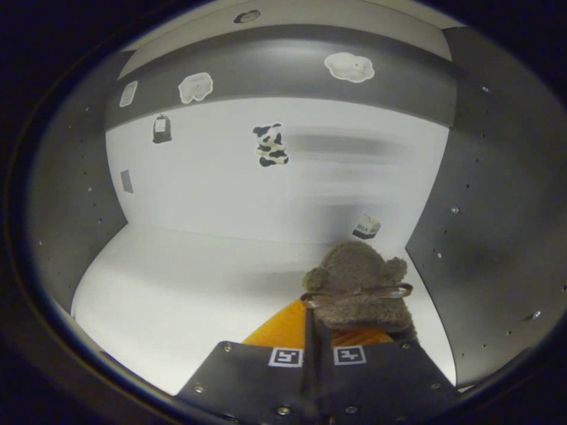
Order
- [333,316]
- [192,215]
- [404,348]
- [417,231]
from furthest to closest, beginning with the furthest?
[192,215], [417,231], [333,316], [404,348]

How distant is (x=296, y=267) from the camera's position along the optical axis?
0.744 feet

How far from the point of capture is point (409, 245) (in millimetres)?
222

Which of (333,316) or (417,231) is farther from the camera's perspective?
(417,231)

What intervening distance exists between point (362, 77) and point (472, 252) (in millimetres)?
215

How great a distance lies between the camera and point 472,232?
0.347ft

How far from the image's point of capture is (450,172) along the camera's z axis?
5.46 inches

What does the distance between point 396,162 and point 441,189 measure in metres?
0.068

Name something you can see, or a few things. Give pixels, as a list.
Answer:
- shoe (358, 283)

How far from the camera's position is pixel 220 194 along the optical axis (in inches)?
8.69

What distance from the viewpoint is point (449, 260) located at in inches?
5.28

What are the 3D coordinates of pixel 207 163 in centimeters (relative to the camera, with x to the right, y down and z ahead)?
(-8.9, -6.3, 19.9)

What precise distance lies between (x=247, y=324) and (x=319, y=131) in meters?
0.222

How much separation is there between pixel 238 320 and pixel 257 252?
11.0 cm

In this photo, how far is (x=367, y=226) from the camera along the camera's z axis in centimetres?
22.3

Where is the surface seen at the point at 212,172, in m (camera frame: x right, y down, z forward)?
(-0.084, -0.052, 0.205)

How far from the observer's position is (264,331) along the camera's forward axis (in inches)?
3.44

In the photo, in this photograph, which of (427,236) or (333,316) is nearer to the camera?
(333,316)
